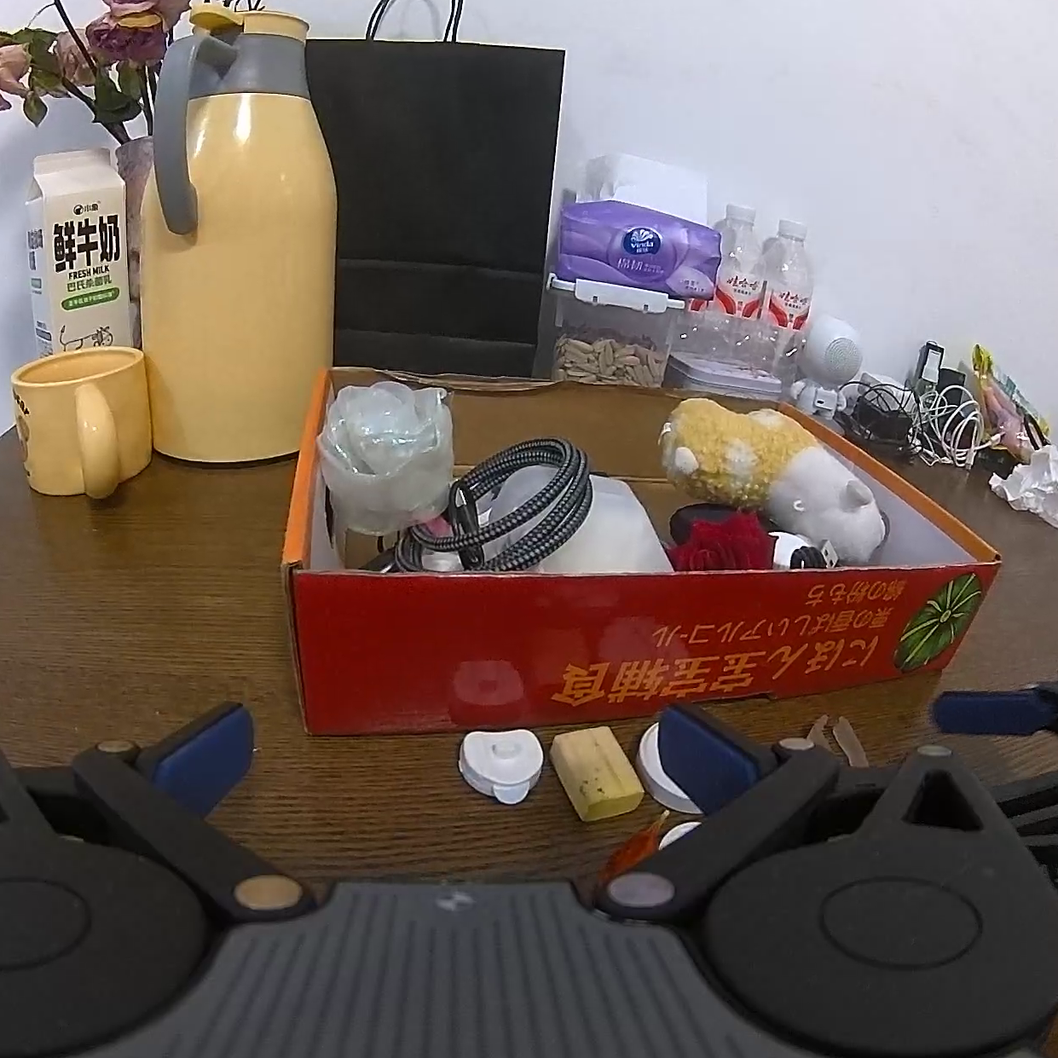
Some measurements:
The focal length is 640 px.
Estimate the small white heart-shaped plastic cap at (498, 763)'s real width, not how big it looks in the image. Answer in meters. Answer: roughly 0.028 meters
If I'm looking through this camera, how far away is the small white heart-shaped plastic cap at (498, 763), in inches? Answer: roughly 7.9 inches
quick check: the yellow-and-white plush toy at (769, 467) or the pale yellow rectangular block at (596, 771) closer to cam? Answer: the pale yellow rectangular block
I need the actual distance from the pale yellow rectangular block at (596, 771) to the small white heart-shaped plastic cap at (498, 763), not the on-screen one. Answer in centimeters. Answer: roughly 3.2 centimeters
